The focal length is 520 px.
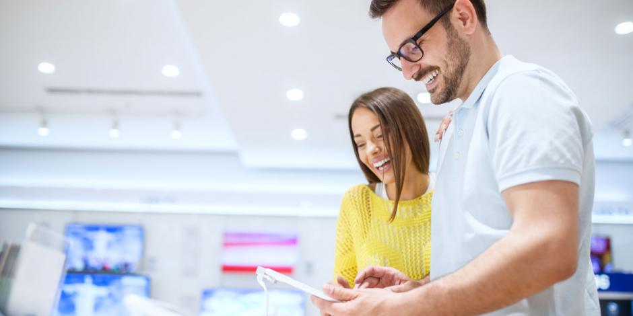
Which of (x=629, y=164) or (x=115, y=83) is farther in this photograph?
(x=629, y=164)

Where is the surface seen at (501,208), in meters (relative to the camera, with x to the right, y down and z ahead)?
(0.31, 0.08, 0.88)

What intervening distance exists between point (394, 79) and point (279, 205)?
290 cm

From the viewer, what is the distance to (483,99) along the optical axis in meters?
0.95

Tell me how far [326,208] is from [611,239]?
137 inches

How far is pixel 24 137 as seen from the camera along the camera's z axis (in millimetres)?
6344

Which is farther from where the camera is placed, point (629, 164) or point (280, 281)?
point (629, 164)

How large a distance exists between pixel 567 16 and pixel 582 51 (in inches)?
21.7

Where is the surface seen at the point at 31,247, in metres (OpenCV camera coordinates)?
(-0.61, 0.19, 1.11)

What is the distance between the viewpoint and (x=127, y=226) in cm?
650

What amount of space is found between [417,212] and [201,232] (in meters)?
5.31

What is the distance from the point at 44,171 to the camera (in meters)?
6.67

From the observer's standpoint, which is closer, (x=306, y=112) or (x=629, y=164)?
(x=306, y=112)

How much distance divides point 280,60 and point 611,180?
15.3 feet

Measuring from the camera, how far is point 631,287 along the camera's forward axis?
163 inches

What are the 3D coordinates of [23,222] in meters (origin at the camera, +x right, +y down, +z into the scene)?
(-3.73, 0.83, 6.65)

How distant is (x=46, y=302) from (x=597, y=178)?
6.61 meters

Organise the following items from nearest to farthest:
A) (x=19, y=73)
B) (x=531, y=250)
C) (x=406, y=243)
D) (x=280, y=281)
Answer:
1. (x=531, y=250)
2. (x=280, y=281)
3. (x=406, y=243)
4. (x=19, y=73)

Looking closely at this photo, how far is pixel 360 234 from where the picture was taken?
65.2 inches

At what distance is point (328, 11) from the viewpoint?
325cm

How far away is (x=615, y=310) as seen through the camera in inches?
158

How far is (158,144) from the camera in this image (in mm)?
6461

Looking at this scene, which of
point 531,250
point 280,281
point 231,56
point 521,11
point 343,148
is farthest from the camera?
point 343,148
